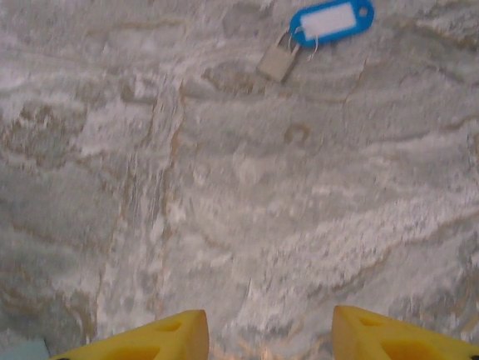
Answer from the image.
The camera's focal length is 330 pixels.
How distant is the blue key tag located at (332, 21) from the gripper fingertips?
16.8 centimeters

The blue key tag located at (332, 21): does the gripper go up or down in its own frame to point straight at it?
up

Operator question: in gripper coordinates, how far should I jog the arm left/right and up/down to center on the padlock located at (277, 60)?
right 0.5 centimeters; up 6.5 centimeters

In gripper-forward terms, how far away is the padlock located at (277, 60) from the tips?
13.9 centimeters

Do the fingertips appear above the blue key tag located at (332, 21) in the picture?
no

